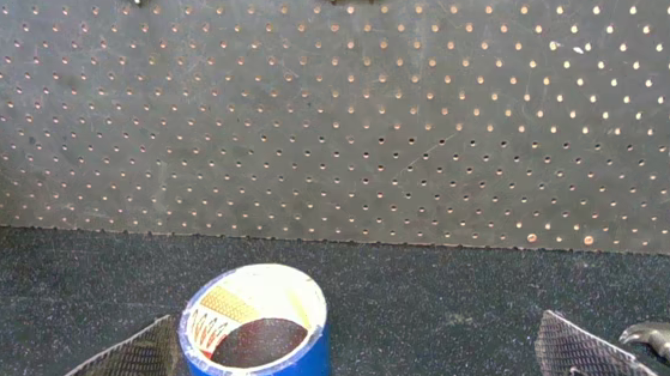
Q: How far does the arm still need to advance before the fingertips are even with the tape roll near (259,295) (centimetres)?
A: Counting only the direction the gripper points, the tape roll near (259,295) is ahead of the jaw tips by 14.6 centimetres.
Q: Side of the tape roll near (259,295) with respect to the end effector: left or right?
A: Relative to the gripper, the tape roll near (259,295) is on the left.
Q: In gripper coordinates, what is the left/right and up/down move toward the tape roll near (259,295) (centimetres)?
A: The sideways and vertical offset from the gripper's axis to the tape roll near (259,295) is 7.5 centimetres to the left and 12.5 centimetres down.
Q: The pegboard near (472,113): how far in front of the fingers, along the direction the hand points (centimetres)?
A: The axial distance from the jaws to the pegboard near (472,113) is 23.8 centimetres.
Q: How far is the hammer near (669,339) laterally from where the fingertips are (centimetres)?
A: Seen from the wrist camera, the hammer near (669,339) is offset from the fingertips by 20.9 centimetres to the right.
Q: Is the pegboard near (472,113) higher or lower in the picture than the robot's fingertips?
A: In the picture, the pegboard near (472,113) appears higher than the robot's fingertips.
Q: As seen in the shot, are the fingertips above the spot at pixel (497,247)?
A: No.
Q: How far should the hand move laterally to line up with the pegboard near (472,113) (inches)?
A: The TCP must translate sideways to align with the pegboard near (472,113), by 3.5 inches to the right.
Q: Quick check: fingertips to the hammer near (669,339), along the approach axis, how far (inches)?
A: The along-axis distance from the fingertips to the hammer near (669,339) works out to 4.7 inches.
